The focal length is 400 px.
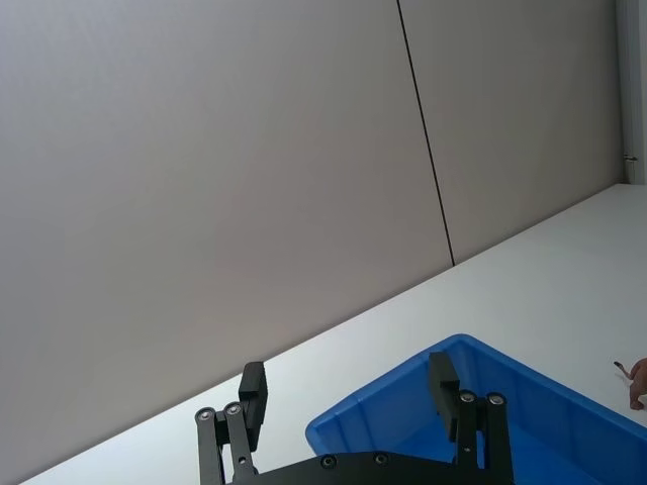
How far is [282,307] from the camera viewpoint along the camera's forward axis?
0.573 m

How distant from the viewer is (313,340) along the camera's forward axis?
0.583 metres

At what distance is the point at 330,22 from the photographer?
1.738 feet

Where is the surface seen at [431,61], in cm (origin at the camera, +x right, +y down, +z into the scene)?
(16.0, -26.4, 59.7)

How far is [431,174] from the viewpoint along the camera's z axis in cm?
63.5

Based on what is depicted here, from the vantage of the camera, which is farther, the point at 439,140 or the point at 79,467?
the point at 439,140

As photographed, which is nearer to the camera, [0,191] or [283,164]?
[0,191]

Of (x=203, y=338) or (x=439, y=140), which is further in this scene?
(x=439, y=140)

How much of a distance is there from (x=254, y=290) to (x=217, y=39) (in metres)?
0.323

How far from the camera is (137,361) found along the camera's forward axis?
1.657ft

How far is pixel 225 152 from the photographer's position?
1.661ft

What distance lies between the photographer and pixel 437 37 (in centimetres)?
59.3

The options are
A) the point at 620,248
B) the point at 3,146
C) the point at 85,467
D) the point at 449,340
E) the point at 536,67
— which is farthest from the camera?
the point at 536,67

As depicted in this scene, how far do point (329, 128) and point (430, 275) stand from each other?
0.980 ft

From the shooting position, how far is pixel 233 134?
1.661 ft

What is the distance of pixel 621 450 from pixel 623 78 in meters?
0.744

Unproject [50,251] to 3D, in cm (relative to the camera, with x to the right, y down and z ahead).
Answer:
(-31.2, 1.7, 44.7)

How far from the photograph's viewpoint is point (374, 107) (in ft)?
1.891

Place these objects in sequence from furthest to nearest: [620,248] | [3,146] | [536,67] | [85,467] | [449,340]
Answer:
[536,67] → [620,248] → [85,467] → [3,146] → [449,340]

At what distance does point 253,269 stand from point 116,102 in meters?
0.260

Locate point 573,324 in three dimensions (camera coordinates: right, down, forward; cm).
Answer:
(28.5, 10.2, 45.3)

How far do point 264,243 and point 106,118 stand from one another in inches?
9.41

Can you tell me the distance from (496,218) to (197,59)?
21.39 inches
